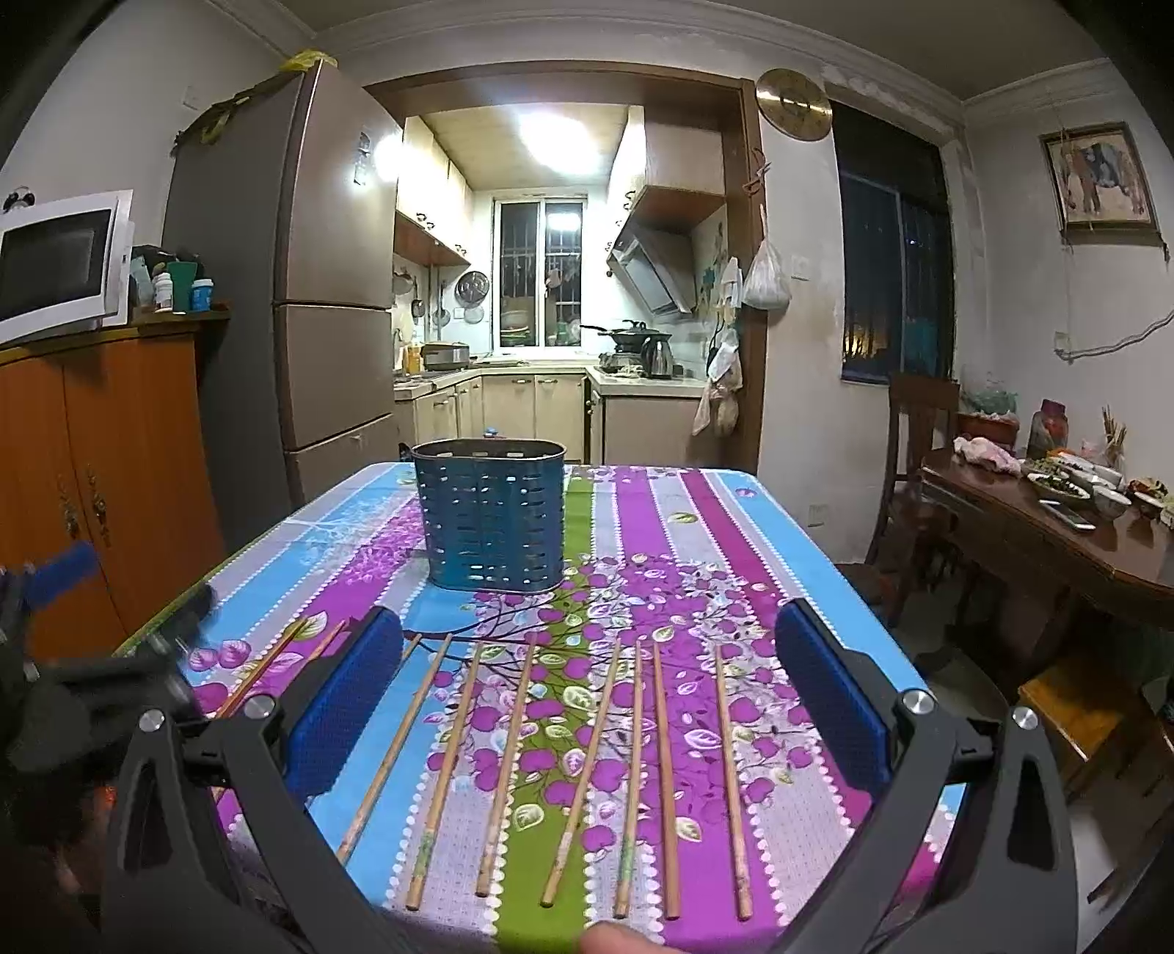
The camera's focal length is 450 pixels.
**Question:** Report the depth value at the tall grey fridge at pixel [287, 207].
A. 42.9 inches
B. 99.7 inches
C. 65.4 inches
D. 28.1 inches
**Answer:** D

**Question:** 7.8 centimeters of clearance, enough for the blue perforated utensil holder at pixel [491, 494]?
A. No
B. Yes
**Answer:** A

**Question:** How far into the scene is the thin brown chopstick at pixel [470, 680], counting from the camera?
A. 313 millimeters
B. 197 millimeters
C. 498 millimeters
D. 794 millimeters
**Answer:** A

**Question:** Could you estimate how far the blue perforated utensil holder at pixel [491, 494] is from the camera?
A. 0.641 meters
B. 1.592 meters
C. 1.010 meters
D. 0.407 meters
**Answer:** D

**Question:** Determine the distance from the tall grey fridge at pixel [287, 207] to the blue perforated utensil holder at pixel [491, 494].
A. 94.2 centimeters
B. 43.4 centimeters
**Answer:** A

